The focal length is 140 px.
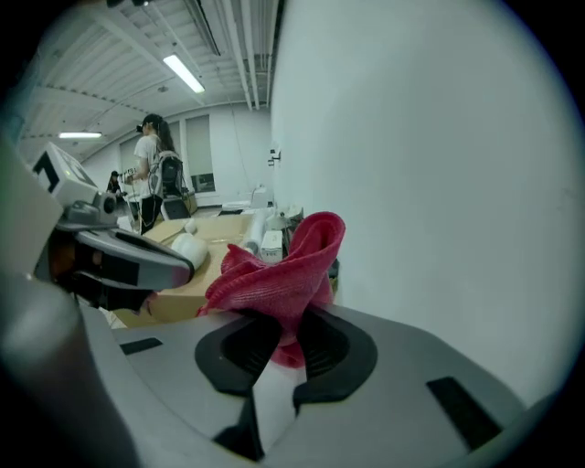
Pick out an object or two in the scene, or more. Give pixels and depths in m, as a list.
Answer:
- red cloth (280,266): 0.079 m

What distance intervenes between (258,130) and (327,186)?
139.23 inches

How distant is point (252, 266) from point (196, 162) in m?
4.28

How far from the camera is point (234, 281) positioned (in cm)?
8.1

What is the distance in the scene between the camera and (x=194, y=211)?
3303 mm

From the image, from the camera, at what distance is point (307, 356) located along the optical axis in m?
0.08

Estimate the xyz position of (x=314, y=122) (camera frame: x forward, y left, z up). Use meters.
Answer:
(0.354, -0.072, 0.326)

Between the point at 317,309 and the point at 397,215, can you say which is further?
the point at 397,215

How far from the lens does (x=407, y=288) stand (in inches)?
4.90

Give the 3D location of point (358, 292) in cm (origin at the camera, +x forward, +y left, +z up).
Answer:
(22.2, -12.1, -11.1)

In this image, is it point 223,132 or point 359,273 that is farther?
point 223,132

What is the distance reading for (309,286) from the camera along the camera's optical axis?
0.08 m

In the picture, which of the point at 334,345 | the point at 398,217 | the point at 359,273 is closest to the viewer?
the point at 334,345

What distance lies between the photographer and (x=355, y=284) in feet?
0.77

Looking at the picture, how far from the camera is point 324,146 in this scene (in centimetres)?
31.6

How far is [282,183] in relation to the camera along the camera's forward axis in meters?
1.21

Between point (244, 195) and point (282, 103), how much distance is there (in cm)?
275.1

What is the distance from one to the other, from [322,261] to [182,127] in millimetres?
4749
